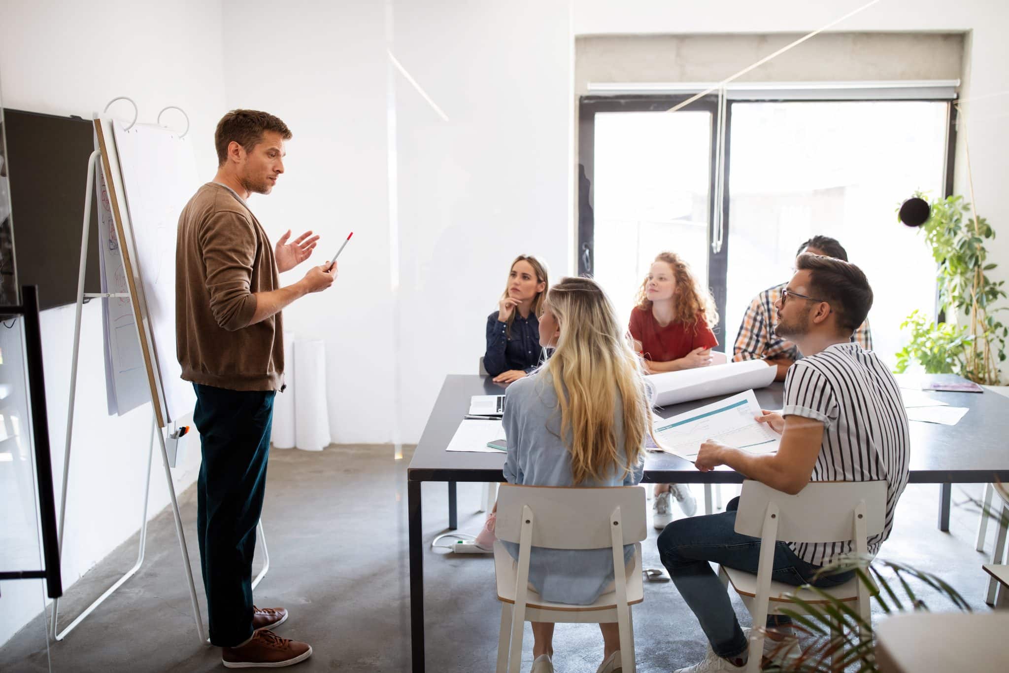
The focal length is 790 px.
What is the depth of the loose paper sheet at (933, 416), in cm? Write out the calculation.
Edges: (906, 408), (965, 414)
Physical size: about 17.1 cm
Apparent size = sqrt((965 - 906)^2 + (414 - 408)^2) = 59 px
Distance from the camera = focal length * physical size / apparent size = 790 * 17.1 / 59 = 229.0 cm
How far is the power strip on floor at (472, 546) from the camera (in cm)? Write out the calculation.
Edges: (451, 547), (492, 548)
Physical size: about 15.2 cm
Apparent size = sqrt((492 - 451)^2 + (548 - 547)^2) = 41 px
Distance from the camera = focal length * physical size / apparent size = 790 * 15.2 / 41 = 292.9 cm
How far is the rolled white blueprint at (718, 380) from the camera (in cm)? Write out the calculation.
Edges: (652, 391), (775, 372)
Physical size: about 37.4 cm
Apparent size = sqrt((775 - 652)^2 + (391 - 372)^2) = 124 px
Distance from the camera = focal length * physical size / apparent size = 790 * 37.4 / 124 = 238.3 cm
